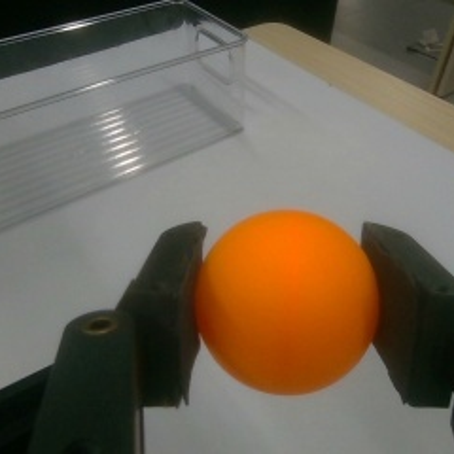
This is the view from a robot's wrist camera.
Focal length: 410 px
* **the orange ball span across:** 37 millimeters
